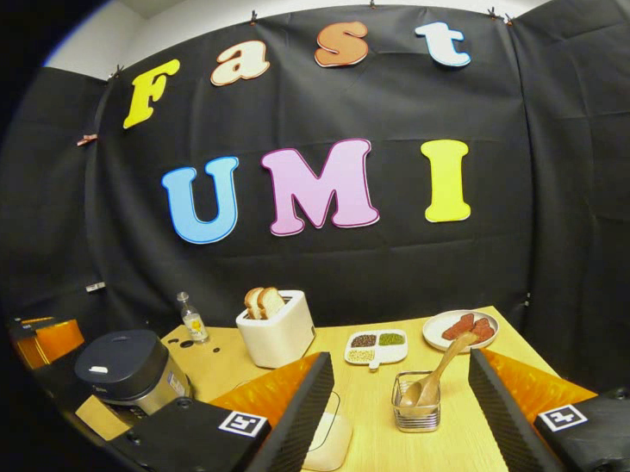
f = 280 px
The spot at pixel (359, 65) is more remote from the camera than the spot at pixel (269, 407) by 29.7 inches.
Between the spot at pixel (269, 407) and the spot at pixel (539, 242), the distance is 44.6 inches.
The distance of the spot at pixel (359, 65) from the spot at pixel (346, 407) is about 45.8 inches.
